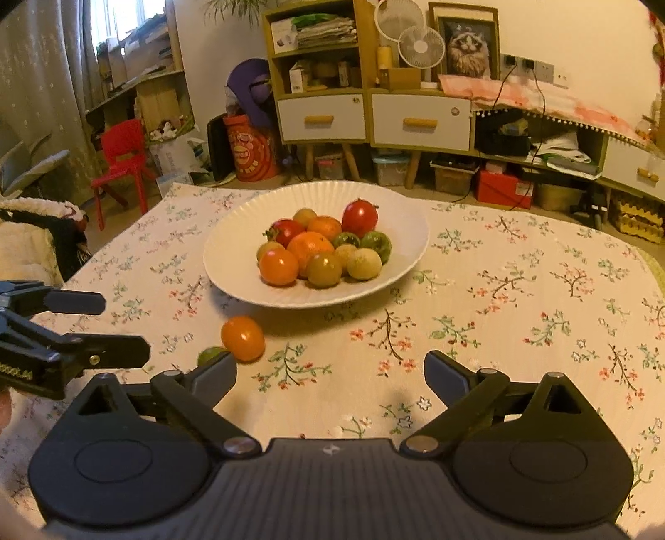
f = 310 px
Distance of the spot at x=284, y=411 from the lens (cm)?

Roughly 18.8cm from the viewpoint.

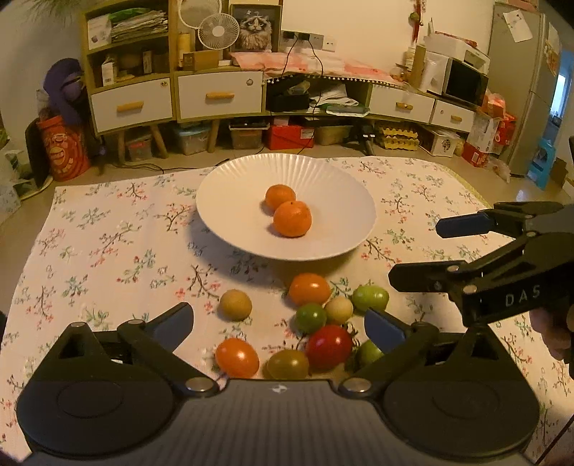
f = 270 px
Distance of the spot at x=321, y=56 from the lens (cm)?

Roughly 106.1cm from the viewpoint.

